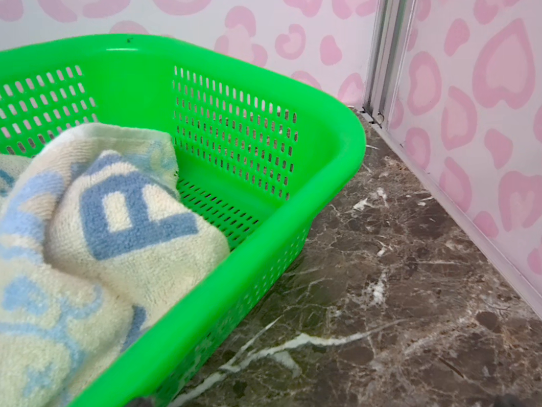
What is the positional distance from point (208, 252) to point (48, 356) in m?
0.067

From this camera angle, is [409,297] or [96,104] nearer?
[409,297]

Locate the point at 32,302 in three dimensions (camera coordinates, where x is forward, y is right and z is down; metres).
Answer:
(0.140, -0.087, 0.035)

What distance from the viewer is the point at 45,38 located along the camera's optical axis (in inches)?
15.22

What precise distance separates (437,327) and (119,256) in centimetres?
19.4

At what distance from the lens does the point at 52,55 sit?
29.3 centimetres

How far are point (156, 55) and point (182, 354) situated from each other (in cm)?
25.7

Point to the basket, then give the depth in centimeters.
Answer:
(136, 82), 32.1 centimeters

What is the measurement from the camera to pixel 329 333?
0.218 meters

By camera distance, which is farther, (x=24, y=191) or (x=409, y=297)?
(x=409, y=297)

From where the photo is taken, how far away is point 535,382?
0.185 meters

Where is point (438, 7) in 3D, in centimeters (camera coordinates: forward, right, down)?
(37.1, 18.9, -20.6)

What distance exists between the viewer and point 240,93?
279 millimetres

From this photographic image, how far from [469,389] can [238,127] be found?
241 mm

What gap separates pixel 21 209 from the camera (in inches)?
6.30

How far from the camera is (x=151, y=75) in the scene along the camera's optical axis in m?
0.317

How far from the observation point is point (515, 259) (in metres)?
0.313

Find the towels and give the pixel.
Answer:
[8,283]

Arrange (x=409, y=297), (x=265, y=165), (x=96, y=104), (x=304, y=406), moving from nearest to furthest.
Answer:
(x=304, y=406) → (x=409, y=297) → (x=265, y=165) → (x=96, y=104)
